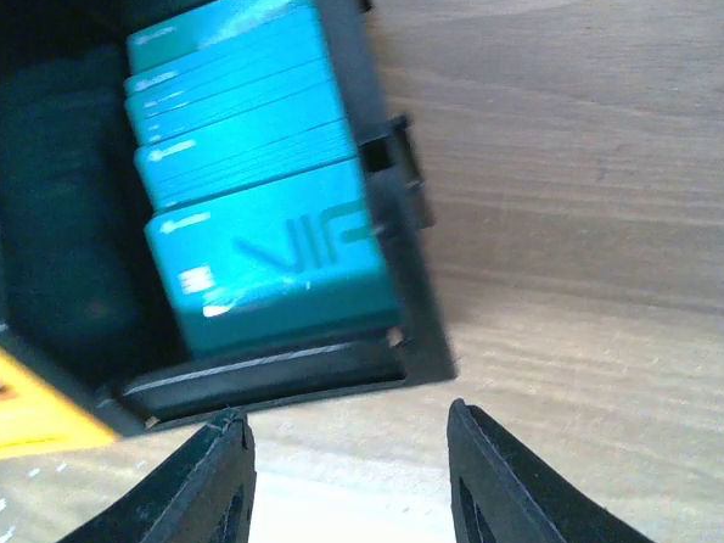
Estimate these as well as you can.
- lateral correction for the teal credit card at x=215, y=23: left
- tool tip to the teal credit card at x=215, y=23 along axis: 5.6 inches
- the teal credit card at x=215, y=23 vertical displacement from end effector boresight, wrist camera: up by 3.0 inches
